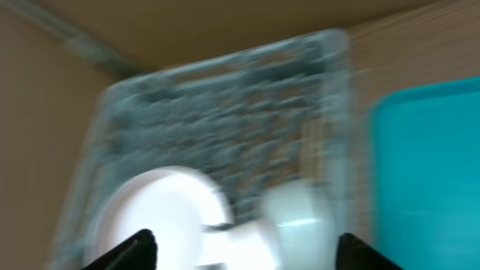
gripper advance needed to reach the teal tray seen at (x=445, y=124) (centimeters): 24
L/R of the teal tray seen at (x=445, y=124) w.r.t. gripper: right
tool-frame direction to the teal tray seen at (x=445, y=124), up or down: down
